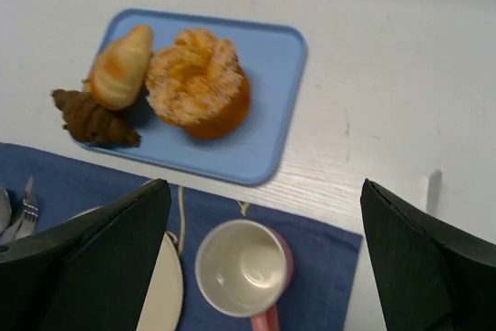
Operator: Out of reach or not: with a 200 mm straight-line reach from the fingertips, is the bun out of reach?
[A] No
[B] Yes
Robot: [B]
Operator: Which lateral direction increases the gripper's distance from the pink mug?
[A] left
[B] right
Robot: [B]
Operator: In reach or out of reach: with a 100 mm straight-line reach from the fingertips, is the tray at column 266, row 120 within reach?
[A] Yes
[B] No
Robot: [B]
Operator: To get the bun onto the pink mug, is the required image direction down or up?
[A] up
[B] down
Robot: [B]
